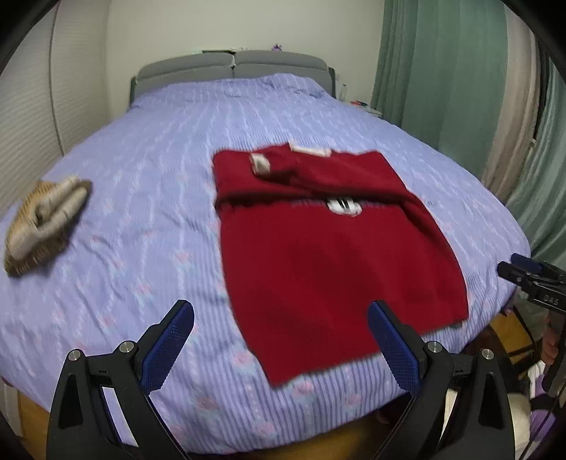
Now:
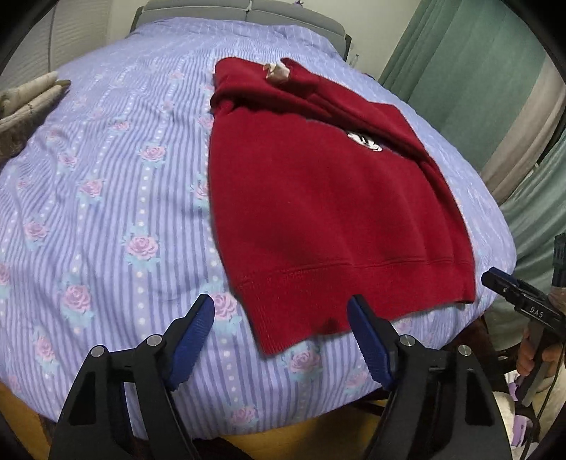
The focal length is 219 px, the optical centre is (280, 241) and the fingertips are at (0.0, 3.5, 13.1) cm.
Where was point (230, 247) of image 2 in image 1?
[244, 319]
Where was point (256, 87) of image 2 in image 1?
[247, 187]
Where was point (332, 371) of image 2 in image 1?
[326, 395]
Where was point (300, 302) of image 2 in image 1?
[294, 351]
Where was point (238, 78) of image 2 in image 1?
[232, 182]
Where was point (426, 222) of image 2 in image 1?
[405, 267]
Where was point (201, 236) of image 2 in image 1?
[225, 316]
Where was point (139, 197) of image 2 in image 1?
[179, 294]
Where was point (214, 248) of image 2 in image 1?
[234, 322]
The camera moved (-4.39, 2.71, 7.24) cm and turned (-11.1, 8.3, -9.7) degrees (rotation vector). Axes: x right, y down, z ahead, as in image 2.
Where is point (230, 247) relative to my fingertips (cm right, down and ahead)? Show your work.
Same point in image 1: (244, 319)
Lens distortion: too large to triangulate
Depth ≈ 13.8 cm
Right of the camera = (x - centre x) · depth / focal length = (230 - 280) · 13.8 / 219 = -3.2 cm
Down from the camera = (y - centre y) · depth / focal length = (247 - 241) · 13.8 / 219 = 0.4 cm
From the fingertips = (right, down, depth) - fingertips = (-3.2, 0.4, 13.8) - (0.0, 3.5, 13.1) = (-3.2, -3.1, 0.7) cm
Would the fingertips close on that exact spot? no
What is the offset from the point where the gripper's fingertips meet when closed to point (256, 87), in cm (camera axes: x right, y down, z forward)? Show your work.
Same point in image 1: (247, 187)
Lens distortion: too large to triangulate
Depth ≈ 19.2 cm
Right of the camera ≈ -2.5 cm
Down from the camera ≈ -16.6 cm
From the fingertips = (right, down, depth) - fingertips = (-2.5, -16.6, 19.2) - (0.0, 3.5, 13.1) = (-2.5, -20.1, 6.1) cm
Would the fingertips close on that exact spot? no
